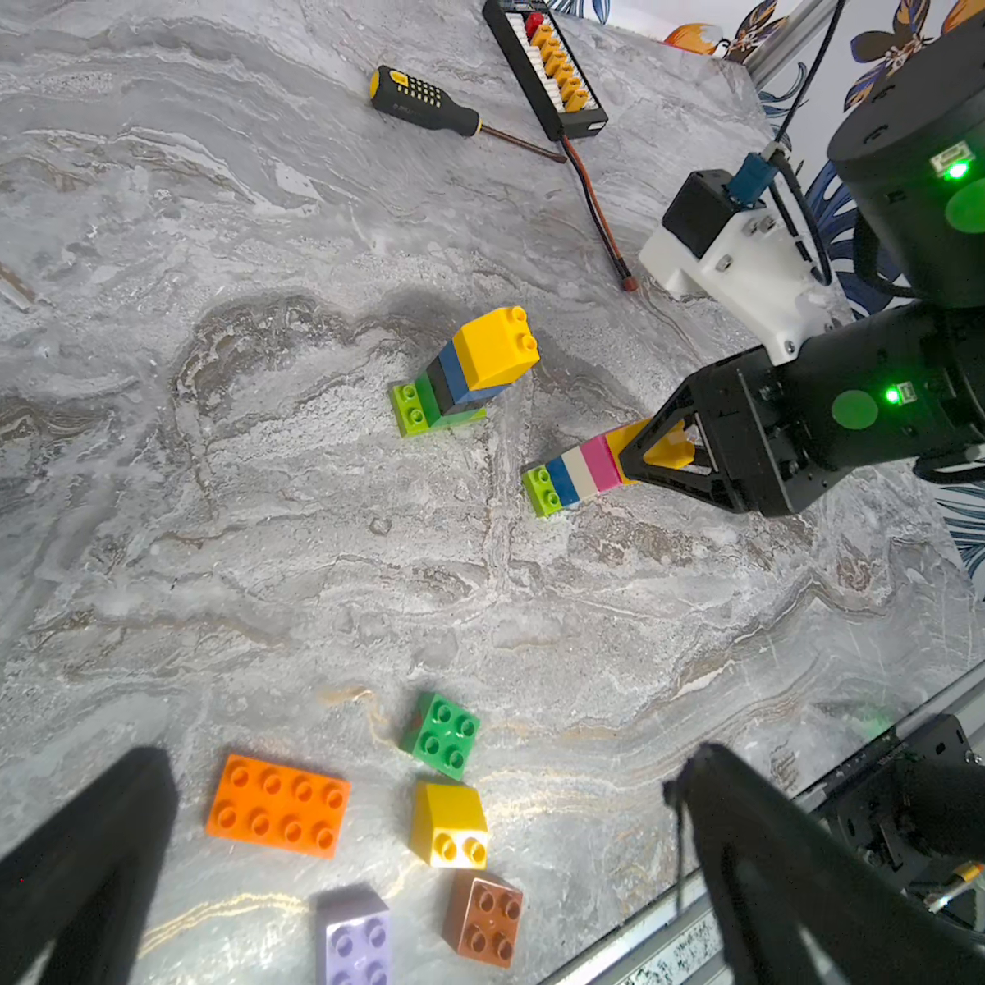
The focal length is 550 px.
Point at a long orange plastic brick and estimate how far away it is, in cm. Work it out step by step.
Pixel: (277, 805)
Edges: (216, 793), (343, 823)
Span in pixels = sqrt((343 - 216)^2 + (823 - 793)^2) = 130 px
Physical span ≈ 6.3 cm
Distance = focal length * physical span / span in pixels = 550 * 6.3 / 130 = 26.7 cm
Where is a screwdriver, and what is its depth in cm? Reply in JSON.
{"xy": [414, 100], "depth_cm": 42.6}
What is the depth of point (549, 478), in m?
0.38
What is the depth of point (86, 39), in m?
0.35
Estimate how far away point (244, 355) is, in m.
0.33
